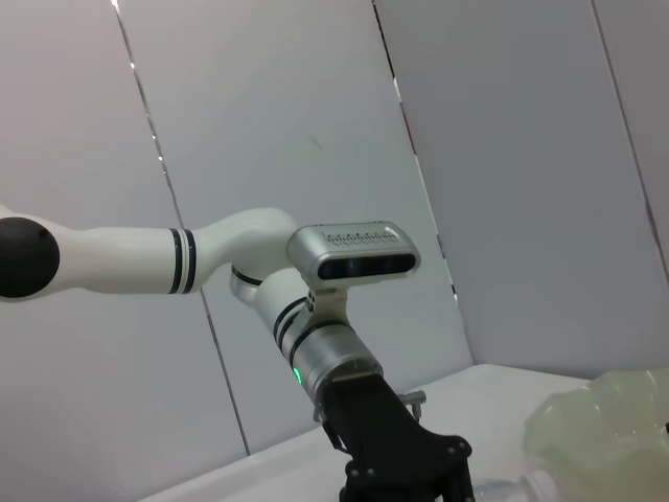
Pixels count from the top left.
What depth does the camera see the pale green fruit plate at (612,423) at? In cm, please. 61.8 cm
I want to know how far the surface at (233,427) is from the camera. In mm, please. 937 mm
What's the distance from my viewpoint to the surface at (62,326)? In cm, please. 85.5 cm
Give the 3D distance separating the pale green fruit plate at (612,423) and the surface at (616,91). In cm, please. 35.7 cm
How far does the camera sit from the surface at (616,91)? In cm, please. 70.7 cm
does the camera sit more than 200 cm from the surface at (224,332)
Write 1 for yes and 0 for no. 0
